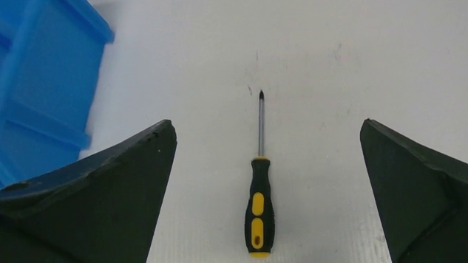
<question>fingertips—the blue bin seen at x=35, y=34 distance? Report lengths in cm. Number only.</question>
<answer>25.3</answer>
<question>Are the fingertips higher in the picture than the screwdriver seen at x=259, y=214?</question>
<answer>yes</answer>
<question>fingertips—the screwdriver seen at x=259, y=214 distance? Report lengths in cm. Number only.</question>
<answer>14.8</answer>
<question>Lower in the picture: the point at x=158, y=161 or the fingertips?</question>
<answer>the point at x=158, y=161</answer>
